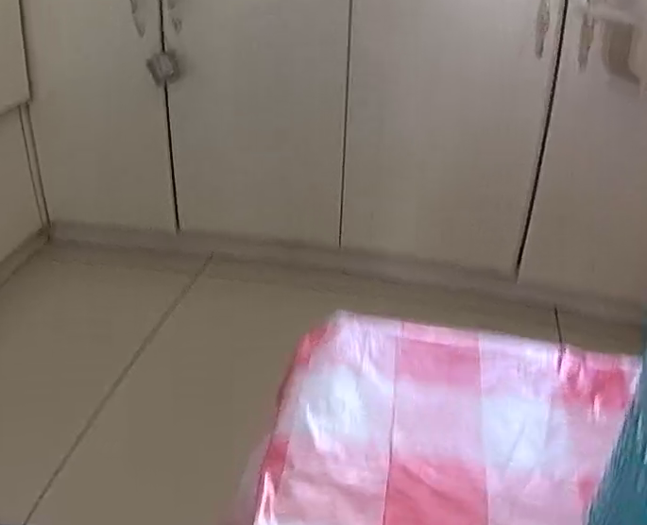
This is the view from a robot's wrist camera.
Find the depth of the spot at pixel <350, 286>.
Looks like 1.229m.
Which is the far one, the spot at pixel <22, 320> or the spot at pixel <511, 517>?
My answer is the spot at pixel <22, 320>.
How much distance separates the camera from the spot at pixel <87, 394>?
Estimated at 0.934m.
Estimate the distance from the camera to the spot at pixel <630, 36>.
Close to 0.823m.
Range to the spot at pixel <455, 313>?
1.162m, roughly.
